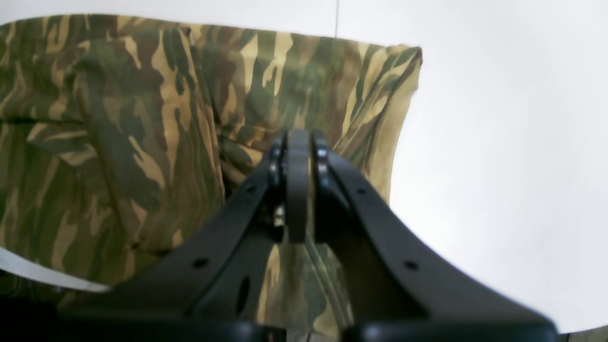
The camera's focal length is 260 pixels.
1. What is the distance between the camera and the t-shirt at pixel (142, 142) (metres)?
Roughly 0.195 m.
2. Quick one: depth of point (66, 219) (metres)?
It's 0.223 m away.
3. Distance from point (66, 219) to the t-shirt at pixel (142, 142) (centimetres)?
Around 10.9 cm, point to point.
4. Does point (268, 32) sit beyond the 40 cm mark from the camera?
No
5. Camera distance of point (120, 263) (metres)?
0.219 m.
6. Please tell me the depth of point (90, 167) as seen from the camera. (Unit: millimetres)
Point (90, 167) sits about 216 mm away.
